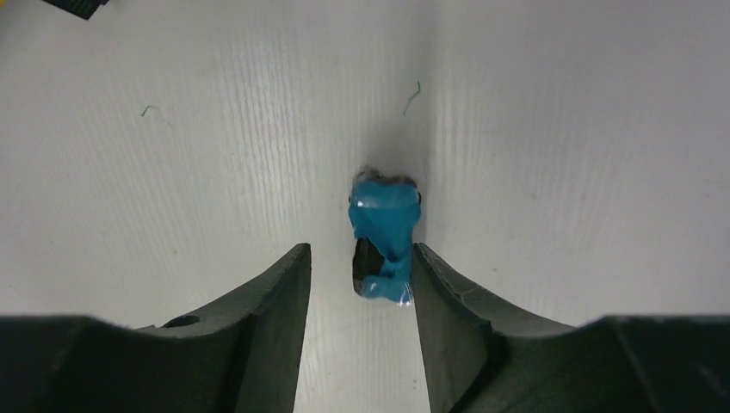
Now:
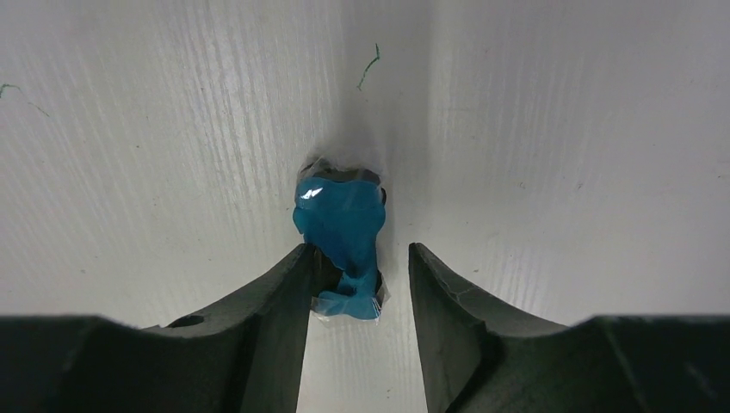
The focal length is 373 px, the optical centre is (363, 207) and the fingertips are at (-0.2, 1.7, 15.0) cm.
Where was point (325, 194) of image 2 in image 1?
[374, 195]
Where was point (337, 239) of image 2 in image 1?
[382, 231]
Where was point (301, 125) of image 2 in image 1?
[358, 140]
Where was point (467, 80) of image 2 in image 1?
[488, 109]
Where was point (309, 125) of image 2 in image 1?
[364, 140]
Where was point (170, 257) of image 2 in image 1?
[244, 244]
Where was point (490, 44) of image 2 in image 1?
[506, 82]
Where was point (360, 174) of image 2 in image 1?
[402, 180]
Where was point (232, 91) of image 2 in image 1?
[308, 114]
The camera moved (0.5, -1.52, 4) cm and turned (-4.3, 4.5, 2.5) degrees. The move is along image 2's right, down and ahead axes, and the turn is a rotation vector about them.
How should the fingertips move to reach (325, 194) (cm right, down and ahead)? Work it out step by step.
In image 1: (374, 195)
Lens distortion: small
With the camera's turn undone = (374, 195) rotated by (4.3, -4.5, -2.5) degrees = (344, 167)
Shift in y = 167 - 194 = -27 px
Pixels from centre = 167 - 207 = -40 px
Depth = (focal length · move down - pixels from centre · move ahead) / shift = (373 · (-1.52) - (-40) · 4) / (-27) = (-566.96 - (-160)) / (-27) = -406.96 / (-27) = 15.1 cm
Right of the camera = (x - centre x) · depth / focal length = (325 - 363) · 15.1 / 373 = -1.5 cm
Down from the camera = (y - centre y) · depth / focal length = (194 - 207) · 15.1 / 373 = -0.5 cm
From the fingertips = (right, down, depth) - fingertips = (-1.5, -0.5, 15.1) - (-0.2, 1.7, 15.0) = (-1.3, -2.2, 0.1) cm
Would the fingertips close on that exact spot? no
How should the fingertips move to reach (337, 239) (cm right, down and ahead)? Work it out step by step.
In image 1: (382, 231)
Lens distortion: small
With the camera's turn undone = (382, 231) rotated by (4.3, -4.5, -2.5) degrees = (353, 203)
Shift in y = 203 - 239 = -36 px
Pixels from centre = 203 - 207 = -4 px
Depth = (focal length · move down - pixels from centre · move ahead) / shift = (373 · (-1.52) - (-4) · 4) / (-36) = (-566.96 - (-16)) / (-36) = -550.96 / (-36) = 15.3 cm
Right of the camera = (x - centre x) · depth / focal length = (337 - 363) · 15.3 / 373 = -1.1 cm
Down from the camera = (y - centre y) · depth / focal length = (239 - 207) · 15.3 / 373 = 1.3 cm
From the fingertips = (right, down, depth) - fingertips = (-1.1, 1.3, 15.3) - (-0.2, 1.7, 15.0) = (-0.9, -0.4, 0.3) cm
Would the fingertips close on that exact spot? maybe
